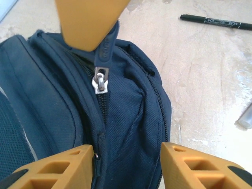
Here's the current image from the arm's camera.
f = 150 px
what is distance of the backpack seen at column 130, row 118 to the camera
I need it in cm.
12.6
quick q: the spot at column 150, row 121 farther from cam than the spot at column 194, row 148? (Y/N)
N
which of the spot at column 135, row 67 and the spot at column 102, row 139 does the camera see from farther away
spot at column 135, row 67
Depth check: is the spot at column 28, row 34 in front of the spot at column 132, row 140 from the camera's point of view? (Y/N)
N
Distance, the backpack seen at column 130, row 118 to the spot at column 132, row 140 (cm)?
1.9
